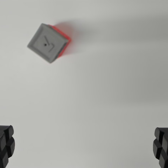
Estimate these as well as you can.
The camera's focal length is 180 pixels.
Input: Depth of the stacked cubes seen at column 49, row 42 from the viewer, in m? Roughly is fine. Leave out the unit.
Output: 0.35
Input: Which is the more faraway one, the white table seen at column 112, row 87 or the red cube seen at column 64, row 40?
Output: white table
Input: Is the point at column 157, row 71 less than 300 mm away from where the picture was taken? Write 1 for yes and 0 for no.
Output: 0
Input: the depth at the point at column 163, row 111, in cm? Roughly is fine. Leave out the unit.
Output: 48
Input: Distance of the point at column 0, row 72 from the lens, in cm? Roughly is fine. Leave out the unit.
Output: 47
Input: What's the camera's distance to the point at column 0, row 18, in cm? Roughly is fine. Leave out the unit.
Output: 44
